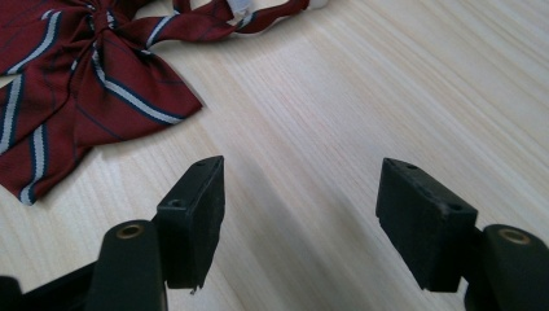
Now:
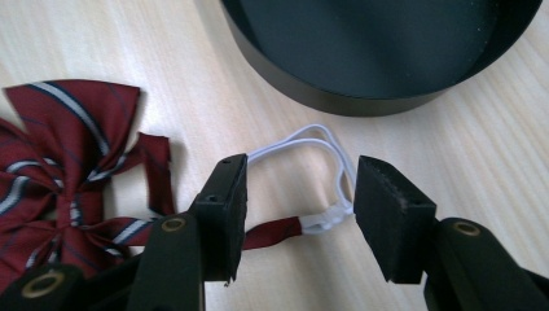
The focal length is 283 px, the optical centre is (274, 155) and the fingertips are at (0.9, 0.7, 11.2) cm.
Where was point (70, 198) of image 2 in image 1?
[105, 9]
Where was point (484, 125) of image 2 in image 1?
out of view
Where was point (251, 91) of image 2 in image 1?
out of view
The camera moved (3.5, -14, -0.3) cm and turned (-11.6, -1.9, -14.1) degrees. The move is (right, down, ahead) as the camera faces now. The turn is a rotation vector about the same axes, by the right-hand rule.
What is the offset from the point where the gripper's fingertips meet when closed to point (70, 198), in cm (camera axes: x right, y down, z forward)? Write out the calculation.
Same point in image 1: (105, 9)
Lens distortion: small
Without the rotation = (105, 9) rotated by (11.6, 1.9, 14.1) degrees = (146, -113)
Parallax in y = -113 - 198 = -311 px
Pixels from centre = -113 - 155 = -268 px
Depth = (focal length * move down - pixels from centre * move ahead) / parallax = (283 * (-14) - (-268) * (-0.3)) / (-311) = (-3962 - 80.4) / (-311) = -4042.4 / (-311) = 13.0 cm
Right of the camera = (x - centre x) * depth / focal length = (70 - 274) * 13.0 / 283 = -9.4 cm
Down from the camera = (y - centre y) * depth / focal length = (198 - 155) * 13.0 / 283 = 2.0 cm
From the fingertips = (right, down, depth) - fingertips = (-9.4, 2.0, 13.0) - (0.9, 0.7, 11.2) = (-10.3, 1.3, 1.8) cm
Is that point where the fingertips would close? no
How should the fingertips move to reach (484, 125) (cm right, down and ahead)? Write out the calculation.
Same point in image 1: out of view, so can't triangulate
Depth ~ 14.8 cm
Right of the camera ~ 11.2 cm
Down from the camera ~ -1.6 cm
From the fingertips = (right, down, depth) - fingertips = (11.2, -1.6, 14.8) - (0.9, 0.7, 11.2) = (10.3, -2.3, 3.6) cm
Is that point where the fingertips would close? no
